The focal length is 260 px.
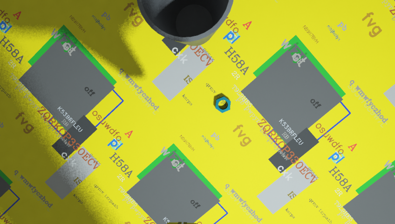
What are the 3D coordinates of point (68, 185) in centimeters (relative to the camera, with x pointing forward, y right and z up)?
(32.0, -15.6, -9.0)

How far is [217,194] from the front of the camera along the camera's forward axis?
0.313 meters

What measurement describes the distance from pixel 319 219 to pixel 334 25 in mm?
221

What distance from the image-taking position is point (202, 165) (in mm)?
309

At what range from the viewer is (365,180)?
0.303m

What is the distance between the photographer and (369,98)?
0.954 feet

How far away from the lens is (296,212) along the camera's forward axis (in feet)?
1.023

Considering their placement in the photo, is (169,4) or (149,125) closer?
(169,4)

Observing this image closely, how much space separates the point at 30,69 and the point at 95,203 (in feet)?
0.574

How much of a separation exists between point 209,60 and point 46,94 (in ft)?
0.631

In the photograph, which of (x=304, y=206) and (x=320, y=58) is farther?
(x=304, y=206)

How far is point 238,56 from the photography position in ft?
0.954

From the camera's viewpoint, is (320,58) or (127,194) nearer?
(320,58)

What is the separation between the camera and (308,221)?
1.026ft

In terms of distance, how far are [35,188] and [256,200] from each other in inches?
10.58

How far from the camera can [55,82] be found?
303 mm

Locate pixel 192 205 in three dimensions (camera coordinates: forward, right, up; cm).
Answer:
(31.6, -0.6, -11.2)
